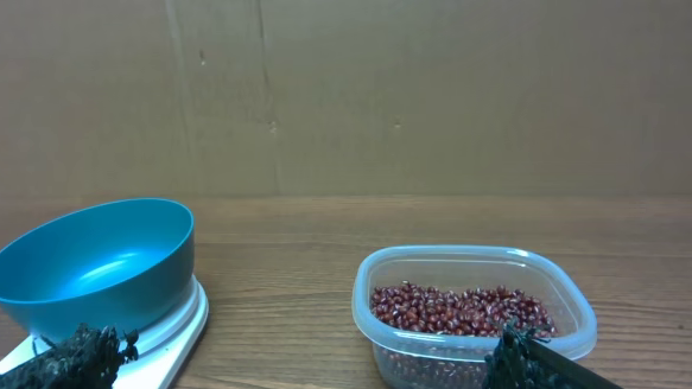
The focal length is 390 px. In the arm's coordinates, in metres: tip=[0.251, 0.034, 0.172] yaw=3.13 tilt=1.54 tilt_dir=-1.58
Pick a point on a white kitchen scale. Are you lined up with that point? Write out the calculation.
White kitchen scale: pixel (167, 339)
Where the gripper would land if it went straight down: below the image
Offset right in the image ≈ -0.131 m
Offset up in the image ≈ 0.174 m
Image right, in the arm's axes = (cos(yaw), sin(yaw)) = (cos(3.13), sin(3.13)) = (-1.000, 0.012)
Image up, in the arm's axes = (-sin(yaw), cos(yaw)) = (-0.012, -1.000)
Move = offset right · image right + offset up · image up = -0.131 · (-1.000, 0.012) + 0.174 · (-0.012, -1.000) = (0.129, -0.176) m
New position = tip + move = (0.251, 0.034) + (0.129, -0.176) = (0.380, -0.142) m
Distance to move = √(0.129² + (-0.176)²) = 0.218 m
Lined up (within 0.02 m)? 0.218 ≥ 0.02, so no
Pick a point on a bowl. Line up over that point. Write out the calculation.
Bowl: pixel (96, 270)
Where the gripper would land if it went straight down: below the image
Offset right in the image ≈ -0.229 m
Offset up in the image ≈ 0.256 m
Image right, in the arm's axes = (cos(yaw), sin(yaw)) = (cos(3.13), sin(3.13)) = (-1.000, 0.012)
Image up, in the arm's axes = (-sin(yaw), cos(yaw)) = (-0.012, -1.000)
Move = offset right · image right + offset up · image up = -0.229 · (-1.000, 0.012) + 0.256 · (-0.012, -1.000) = (0.226, -0.259) m
New position = tip + move = (0.251, 0.034) + (0.226, -0.259) = (0.477, -0.225) m
Distance to move = √(0.226² + (-0.259)²) = 0.344 m
Already lined up (within 0.02 m)? 0.344 ≥ 0.02, so no
